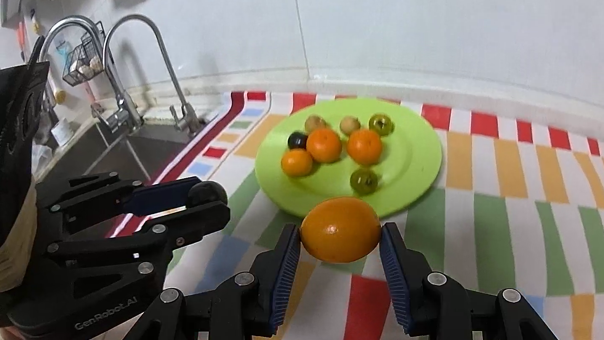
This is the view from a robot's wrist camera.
In image terms, the vertical direction the striped cloth located at 530,208 must move to reach the tap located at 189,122 is up.
Against the tap, in depth from the camera, the orange located at 341,228 is closer.
the plate located at 409,164 is the destination; in depth from the camera, the orange located at 341,228 goes farther
Toward the striped cloth located at 530,208, the dark fruit located at 297,139 must move in the image in this vertical direction: down.
